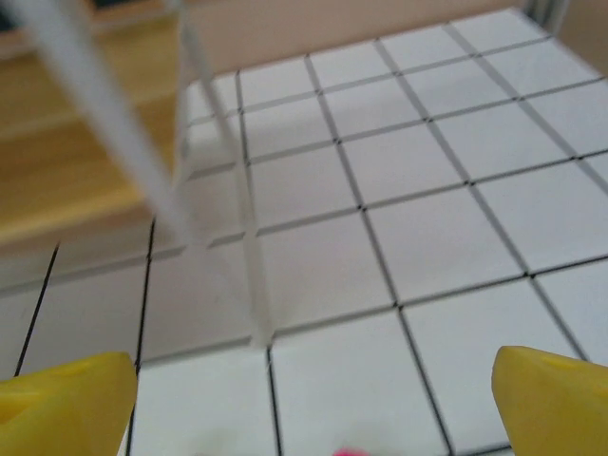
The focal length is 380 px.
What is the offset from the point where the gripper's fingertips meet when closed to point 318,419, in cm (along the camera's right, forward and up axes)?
(0.7, 14.5, -8.5)

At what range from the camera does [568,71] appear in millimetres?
416

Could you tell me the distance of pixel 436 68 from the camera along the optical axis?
45.8 cm

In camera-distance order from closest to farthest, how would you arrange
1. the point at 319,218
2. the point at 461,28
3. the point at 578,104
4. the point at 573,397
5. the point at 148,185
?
the point at 573,397, the point at 148,185, the point at 319,218, the point at 578,104, the point at 461,28

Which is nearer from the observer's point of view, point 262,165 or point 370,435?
point 370,435

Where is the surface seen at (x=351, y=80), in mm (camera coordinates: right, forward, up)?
(59, 470, 191)

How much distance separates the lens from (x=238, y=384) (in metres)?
0.259

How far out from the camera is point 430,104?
1.366ft

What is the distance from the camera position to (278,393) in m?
0.252

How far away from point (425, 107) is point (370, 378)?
0.990 ft

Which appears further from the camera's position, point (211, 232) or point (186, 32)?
point (211, 232)

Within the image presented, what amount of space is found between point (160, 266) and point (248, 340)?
4.54 inches

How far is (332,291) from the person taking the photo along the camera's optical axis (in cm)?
29.3

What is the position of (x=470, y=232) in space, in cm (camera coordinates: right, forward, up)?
(13.7, 30.6, 0.0)

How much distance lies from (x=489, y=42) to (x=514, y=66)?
0.207 feet

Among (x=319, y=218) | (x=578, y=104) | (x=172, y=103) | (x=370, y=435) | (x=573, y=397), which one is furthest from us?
(x=578, y=104)

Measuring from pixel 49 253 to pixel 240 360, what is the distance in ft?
0.780

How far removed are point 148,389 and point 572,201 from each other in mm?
364

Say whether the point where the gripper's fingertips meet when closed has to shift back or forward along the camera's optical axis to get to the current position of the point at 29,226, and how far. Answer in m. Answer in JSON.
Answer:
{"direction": "forward", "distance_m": 0.056}

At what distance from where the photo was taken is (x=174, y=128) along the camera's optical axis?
0.175m

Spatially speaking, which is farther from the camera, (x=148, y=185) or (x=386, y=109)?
(x=386, y=109)

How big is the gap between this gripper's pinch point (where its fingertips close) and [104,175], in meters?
0.126

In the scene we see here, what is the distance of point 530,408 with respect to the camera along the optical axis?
3.06 inches

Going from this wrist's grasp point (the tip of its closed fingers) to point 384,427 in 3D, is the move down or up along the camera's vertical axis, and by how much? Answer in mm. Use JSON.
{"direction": "down", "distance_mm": 86}

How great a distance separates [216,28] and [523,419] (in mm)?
535

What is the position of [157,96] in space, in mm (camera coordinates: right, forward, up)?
(-77, 196, 71)

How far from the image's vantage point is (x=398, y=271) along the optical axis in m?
0.295
